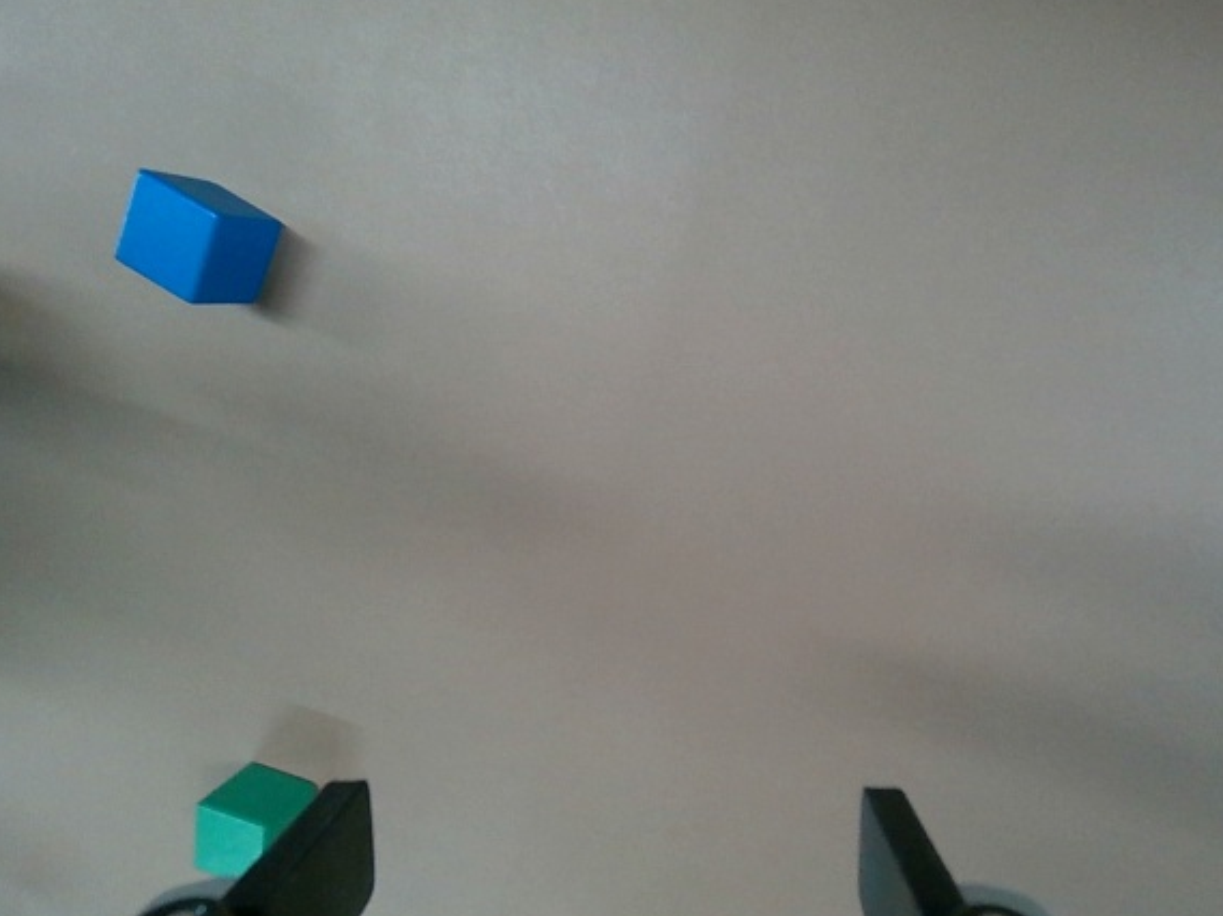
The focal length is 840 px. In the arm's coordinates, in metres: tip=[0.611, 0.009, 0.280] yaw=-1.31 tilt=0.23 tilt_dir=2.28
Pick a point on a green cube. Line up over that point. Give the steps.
Green cube: at (241, 818)
Going straight down, the gripper lands at: (767, 503)
Gap right in the image ~ -0.312 m
Gap up in the image ~ -0.197 m
Image right, in the arm's axes = (cos(yaw), sin(yaw)) = (cos(-1.31), sin(-1.31)) = (0.258, -0.966)
Image up, in the arm's axes = (-sin(yaw), cos(yaw)) = (0.966, 0.258)
Move = gap right * image right + gap up * image up = -0.312 * (0.258, -0.966) + (-0.197) * (0.966, 0.258) = (-0.271, 0.251) m
Goal = tip + move = (0.611, 0.009) + (-0.271, 0.251) = (0.340, 0.260) m
Distance to move = sqrt((-0.271)**2 + 0.251**2) = 0.369 m
Lined up to begin with (within 0.02 m)? 0.369 >= 0.02, so no
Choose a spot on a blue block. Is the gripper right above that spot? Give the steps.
Blue block: at (205, 244)
Going straight down, the gripper lands at: (767, 503)
Gap right in the image ~ -0.278 m
Gap up in the image ~ 0.135 m
Image right, in the arm's axes = (cos(yaw), sin(yaw)) = (cos(-1.31), sin(-1.31)) = (0.258, -0.966)
Image up, in the arm's axes = (-sin(yaw), cos(yaw)) = (0.966, 0.258)
Move = gap right * image right + gap up * image up = -0.278 * (0.258, -0.966) + 0.135 * (0.966, 0.258) = (0.059, 0.303) m
Goal = tip + move = (0.611, 0.009) + (0.059, 0.303) = (0.670, 0.312) m
Distance to move = sqrt(0.059**2 + 0.303**2) = 0.309 m
Lined up (within 0.02 m)? 0.309 >= 0.02, so no
